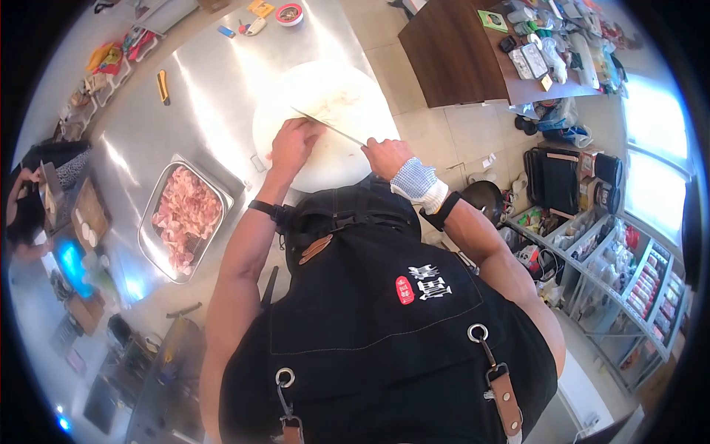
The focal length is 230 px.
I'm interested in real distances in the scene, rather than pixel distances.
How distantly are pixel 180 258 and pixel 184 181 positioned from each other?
10.36 inches

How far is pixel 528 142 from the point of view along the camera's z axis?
135.8cm

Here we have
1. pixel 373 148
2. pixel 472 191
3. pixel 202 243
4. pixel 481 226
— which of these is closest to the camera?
pixel 481 226

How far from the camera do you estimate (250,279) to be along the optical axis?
0.40 m

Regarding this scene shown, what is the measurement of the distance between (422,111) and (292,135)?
1231mm

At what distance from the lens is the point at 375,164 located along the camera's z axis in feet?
1.52

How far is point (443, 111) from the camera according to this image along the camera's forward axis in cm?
126.0

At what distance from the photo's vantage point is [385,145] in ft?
1.44

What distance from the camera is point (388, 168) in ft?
1.46

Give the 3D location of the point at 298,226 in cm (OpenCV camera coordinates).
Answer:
(-11.8, -1.7, 47.9)

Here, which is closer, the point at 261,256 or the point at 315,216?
the point at 261,256

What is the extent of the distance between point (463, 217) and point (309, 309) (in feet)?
1.07

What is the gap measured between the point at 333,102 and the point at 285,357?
21.83 inches

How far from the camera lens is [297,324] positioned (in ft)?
0.76

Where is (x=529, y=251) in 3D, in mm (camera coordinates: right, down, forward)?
(1209, 121, 1219)

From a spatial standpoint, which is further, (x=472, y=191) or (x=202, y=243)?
(x=472, y=191)

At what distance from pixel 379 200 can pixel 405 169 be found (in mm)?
93

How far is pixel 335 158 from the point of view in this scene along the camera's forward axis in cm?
58.4

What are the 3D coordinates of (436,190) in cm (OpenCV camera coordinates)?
(16.3, -8.7, 42.4)

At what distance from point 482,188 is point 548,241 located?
2.267 ft

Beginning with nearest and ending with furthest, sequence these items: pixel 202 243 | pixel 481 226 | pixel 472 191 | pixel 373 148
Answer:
1. pixel 481 226
2. pixel 373 148
3. pixel 202 243
4. pixel 472 191

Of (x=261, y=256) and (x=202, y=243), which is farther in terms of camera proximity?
(x=202, y=243)

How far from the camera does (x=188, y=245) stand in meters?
0.61
